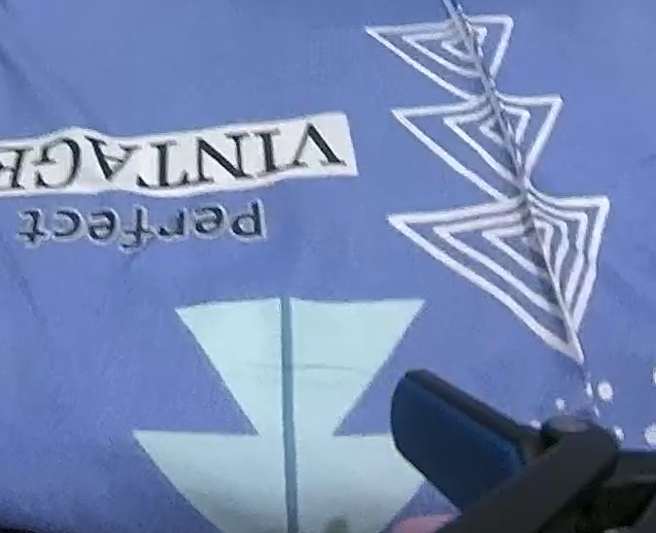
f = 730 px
closer: the spot at pixel (300, 140) or the spot at pixel (203, 304)	The spot at pixel (203, 304).
the spot at pixel (402, 397) distance from the spot at pixel (203, 304)	0.124 meters.
farther object (the spot at pixel (402, 397) | the spot at pixel (554, 404))	The spot at pixel (554, 404).
measured depth of the spot at pixel (184, 24)	0.348 meters.
Distance (the spot at pixel (348, 162), the spot at pixel (300, 140))	0.023 meters.
